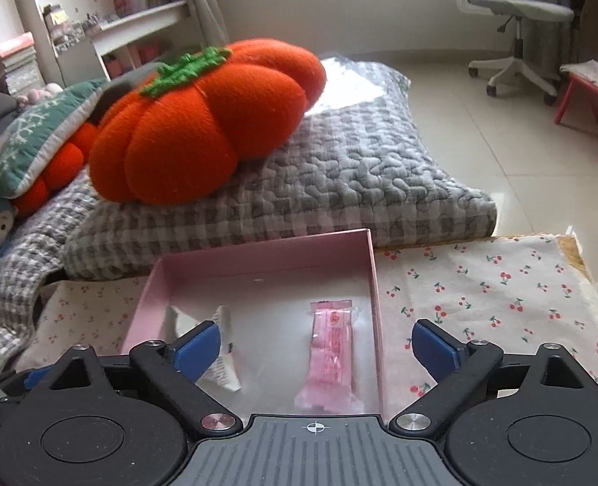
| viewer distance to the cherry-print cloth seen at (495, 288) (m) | 0.294 |
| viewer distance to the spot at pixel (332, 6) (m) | 1.637 |
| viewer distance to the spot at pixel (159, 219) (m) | 0.416 |
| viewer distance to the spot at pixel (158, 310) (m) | 0.362 |
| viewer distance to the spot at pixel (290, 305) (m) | 0.345 |
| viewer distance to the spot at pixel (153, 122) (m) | 0.344 |
